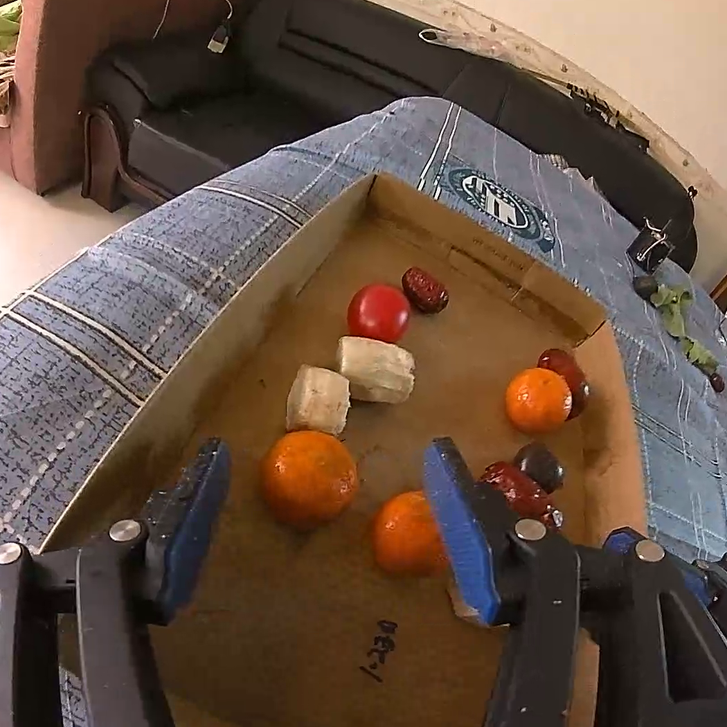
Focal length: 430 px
Q1. After spinning the image a full circle, would the dark round fruit seen at x=532, y=460 lie right or left of centre?
A1. right

Q2. To drag the dark round fruit seen at x=532, y=460 away from the tangerine seen at x=309, y=473, should I pull it leftward in the picture?
A2. no

